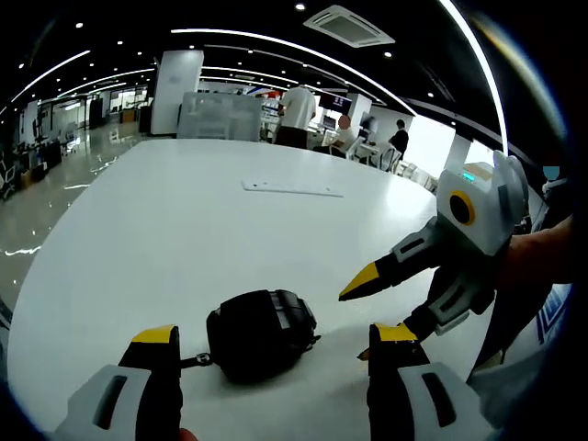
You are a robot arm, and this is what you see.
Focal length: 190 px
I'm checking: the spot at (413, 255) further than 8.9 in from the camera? no
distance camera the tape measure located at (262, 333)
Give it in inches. 4.4 in
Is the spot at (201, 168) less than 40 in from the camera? yes
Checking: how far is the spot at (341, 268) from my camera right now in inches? 11.8 in
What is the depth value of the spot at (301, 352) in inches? 6.5 in
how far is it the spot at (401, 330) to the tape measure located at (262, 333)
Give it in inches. 3.4 in
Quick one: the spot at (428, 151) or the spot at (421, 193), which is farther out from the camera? the spot at (428, 151)
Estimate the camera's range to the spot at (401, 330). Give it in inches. 3.5 in
